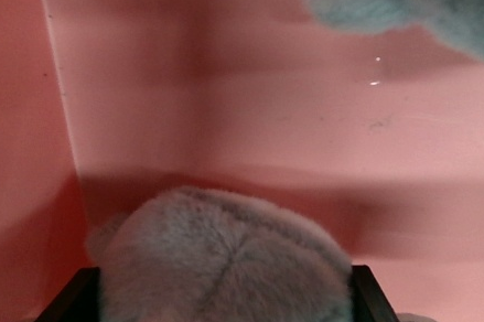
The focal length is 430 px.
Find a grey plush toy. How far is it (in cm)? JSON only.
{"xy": [224, 288], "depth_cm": 11.8}
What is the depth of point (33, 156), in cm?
14.4
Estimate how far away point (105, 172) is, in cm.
16.9
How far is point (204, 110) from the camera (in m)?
0.151
